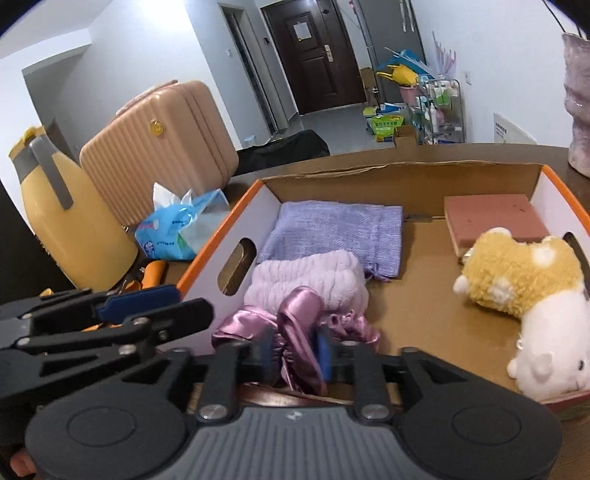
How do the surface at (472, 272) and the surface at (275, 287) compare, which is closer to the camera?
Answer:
surface at (472, 272)
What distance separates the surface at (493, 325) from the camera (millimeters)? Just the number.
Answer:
164
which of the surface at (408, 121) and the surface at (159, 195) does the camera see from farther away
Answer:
surface at (408, 121)
